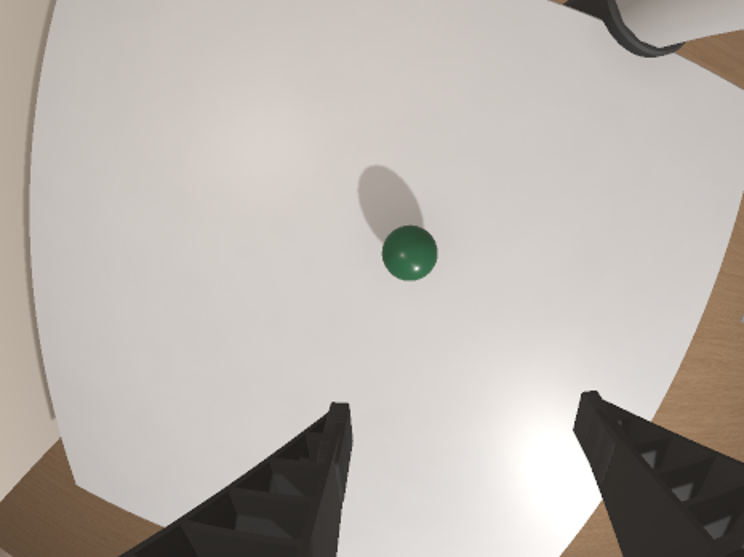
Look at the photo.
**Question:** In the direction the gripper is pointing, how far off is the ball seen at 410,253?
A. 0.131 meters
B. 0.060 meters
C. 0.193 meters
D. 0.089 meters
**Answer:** C. 0.193 meters

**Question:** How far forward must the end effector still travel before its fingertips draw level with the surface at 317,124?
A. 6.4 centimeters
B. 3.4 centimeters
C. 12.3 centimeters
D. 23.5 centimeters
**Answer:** D. 23.5 centimeters

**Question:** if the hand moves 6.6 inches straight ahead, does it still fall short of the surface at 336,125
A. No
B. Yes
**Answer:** B. Yes

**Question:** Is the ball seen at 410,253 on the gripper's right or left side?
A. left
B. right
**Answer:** A. left

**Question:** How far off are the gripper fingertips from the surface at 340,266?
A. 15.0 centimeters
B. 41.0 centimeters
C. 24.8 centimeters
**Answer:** C. 24.8 centimeters

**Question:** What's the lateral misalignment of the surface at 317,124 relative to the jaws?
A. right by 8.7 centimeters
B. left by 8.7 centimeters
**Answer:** B. left by 8.7 centimeters

